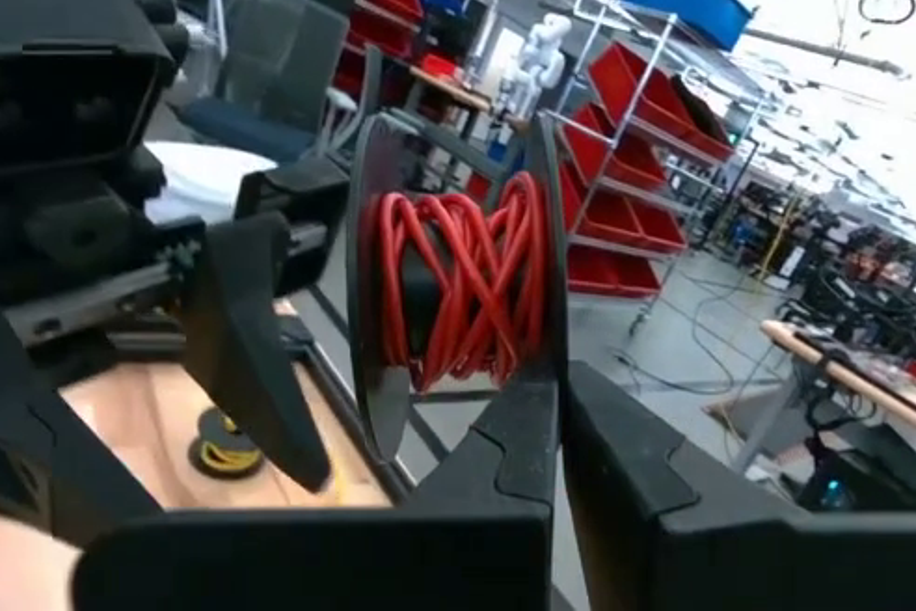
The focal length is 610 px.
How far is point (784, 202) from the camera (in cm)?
479.0
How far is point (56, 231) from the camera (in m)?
0.15
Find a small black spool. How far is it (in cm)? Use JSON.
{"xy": [228, 459], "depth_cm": 52.9}
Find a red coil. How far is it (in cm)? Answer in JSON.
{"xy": [484, 338], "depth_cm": 11.8}
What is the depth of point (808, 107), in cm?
442.2
